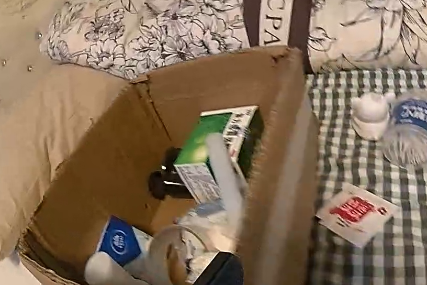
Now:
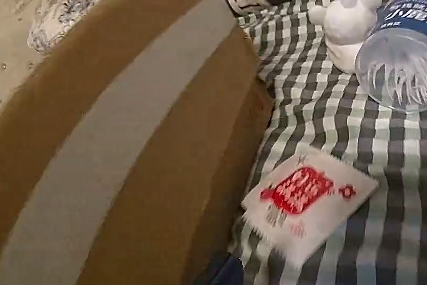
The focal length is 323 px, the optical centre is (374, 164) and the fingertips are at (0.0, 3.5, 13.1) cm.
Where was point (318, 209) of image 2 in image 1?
[368, 219]
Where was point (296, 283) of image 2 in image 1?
[362, 256]
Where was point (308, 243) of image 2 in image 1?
[366, 236]
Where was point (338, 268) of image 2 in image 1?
[384, 247]
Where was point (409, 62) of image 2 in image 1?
[409, 139]
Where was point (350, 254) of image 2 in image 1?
[389, 241]
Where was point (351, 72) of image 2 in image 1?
[369, 140]
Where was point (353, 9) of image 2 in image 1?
[378, 103]
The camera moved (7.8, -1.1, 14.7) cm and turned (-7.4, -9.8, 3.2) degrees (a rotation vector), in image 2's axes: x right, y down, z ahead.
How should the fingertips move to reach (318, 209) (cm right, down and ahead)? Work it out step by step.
In image 1: (368, 219)
Lens distortion: small
With the camera's turn undone = (368, 219) rotated by (7.4, 9.8, -3.2) degrees = (425, 176)
Shift in x = 425 − 318 = 107 px
Pixels from centre = 425 − 374 = 51 px
Depth = (focal length × move right − pixels from centre × move ahead) / shift = (323 × 7.8 − 51 × 14.7) / 107 = (2519.4 − 749.7) / 107 = 1769.7 / 107 = 16.5 cm
Right of the camera = (x − centre x) × depth / focal length = (318 − 374) × 16.5 / 323 = -2.9 cm
Down from the camera = (y − centre y) × depth / focal length = (209 − 164) × 16.5 / 323 = 2.3 cm
From the fingertips = (right, down, depth) − fingertips = (-2.9, 2.3, 16.5) − (0.0, 3.5, 13.1) = (-2.9, -1.2, 3.4) cm
Between the fingers? no
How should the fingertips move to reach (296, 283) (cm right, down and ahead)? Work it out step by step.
In image 1: (362, 256)
Lens distortion: noticeable, but triangulation still works here
With the camera's turn undone = (362, 256) rotated by (7.4, 9.8, -3.2) degrees = (421, 212)
Shift in x = 421 − 296 = 125 px
Pixels from centre = 421 − 374 = 47 px
Depth = (focal length × move right − pixels from centre × move ahead) / shift = (323 × 7.8 − 47 × 14.7) / 125 = (2519.4 − 690.9) / 125 = 1828.5 / 125 = 14.6 cm
Right of the camera ≈ -3.8 cm
Down from the camera ≈ 5.7 cm
From the fingertips = (right, down, depth) − fingertips = (-3.8, 5.7, 14.6) − (0.0, 3.5, 13.1) = (-3.8, 2.2, 1.5) cm
Between the fingers? no
